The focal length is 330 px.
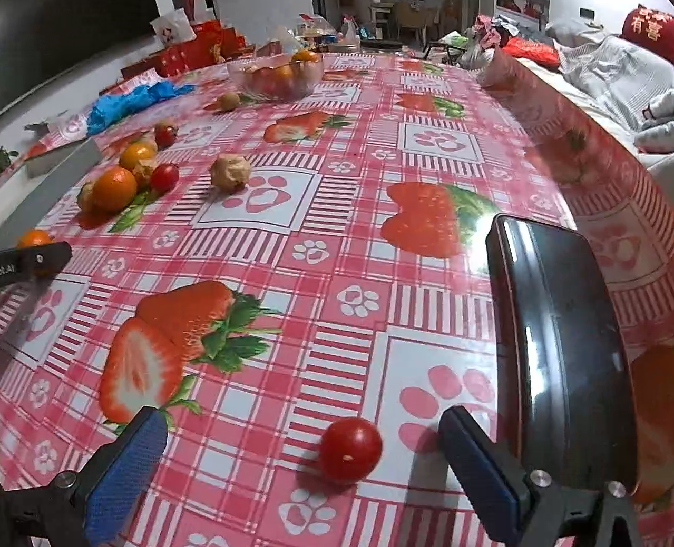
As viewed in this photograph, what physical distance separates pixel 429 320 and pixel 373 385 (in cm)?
4.0

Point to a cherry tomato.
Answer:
[350, 450]

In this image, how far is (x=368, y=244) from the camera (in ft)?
0.559

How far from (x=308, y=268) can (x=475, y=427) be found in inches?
4.19

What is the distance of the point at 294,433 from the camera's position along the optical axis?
0.351 feet

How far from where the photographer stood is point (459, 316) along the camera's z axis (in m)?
0.140

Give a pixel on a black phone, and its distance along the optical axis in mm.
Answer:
(557, 337), 118 mm

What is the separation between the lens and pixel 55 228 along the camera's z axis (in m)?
0.218

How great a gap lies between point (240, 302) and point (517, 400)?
129mm

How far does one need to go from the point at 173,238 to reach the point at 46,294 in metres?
0.109

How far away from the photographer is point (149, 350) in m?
0.130

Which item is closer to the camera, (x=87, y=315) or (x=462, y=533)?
(x=462, y=533)

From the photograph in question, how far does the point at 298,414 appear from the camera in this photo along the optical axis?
11.2 centimetres

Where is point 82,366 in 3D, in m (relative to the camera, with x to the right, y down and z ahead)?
(-0.129, 0.044, 0.123)

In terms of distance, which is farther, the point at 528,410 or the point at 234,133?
the point at 234,133

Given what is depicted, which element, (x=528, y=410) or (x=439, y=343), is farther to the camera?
(x=439, y=343)

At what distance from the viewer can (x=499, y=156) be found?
244 millimetres

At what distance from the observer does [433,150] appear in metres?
0.243

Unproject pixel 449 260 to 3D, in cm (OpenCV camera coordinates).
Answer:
(5.8, -0.8, 16.2)
